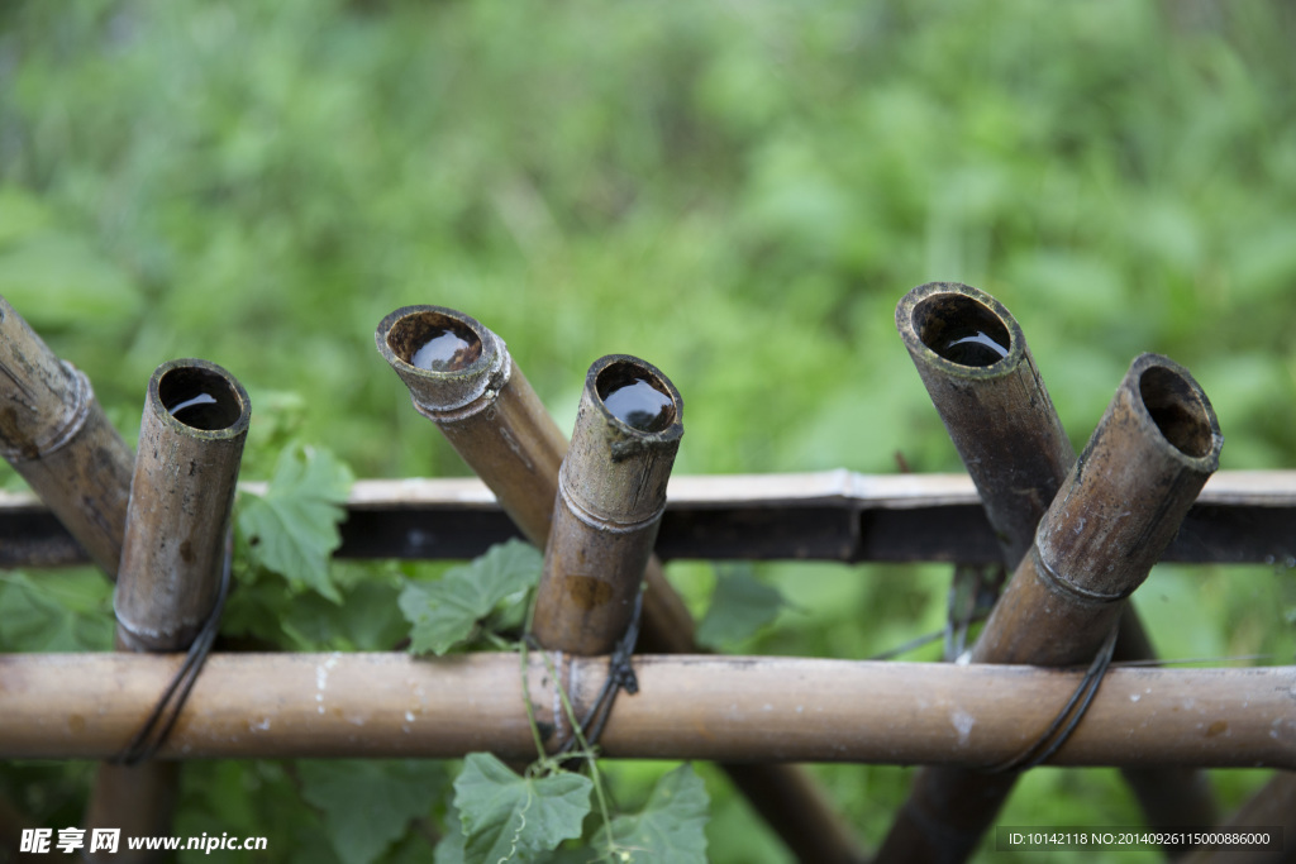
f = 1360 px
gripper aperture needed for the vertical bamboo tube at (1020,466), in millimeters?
34 millimeters
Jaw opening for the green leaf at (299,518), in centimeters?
4.5 centimeters
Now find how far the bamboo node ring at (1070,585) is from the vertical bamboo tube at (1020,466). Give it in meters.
0.045 meters
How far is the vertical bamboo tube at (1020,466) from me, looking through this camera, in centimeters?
48.5 centimeters
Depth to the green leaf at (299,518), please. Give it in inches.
22.8 inches
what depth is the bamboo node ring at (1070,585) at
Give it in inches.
18.7 inches
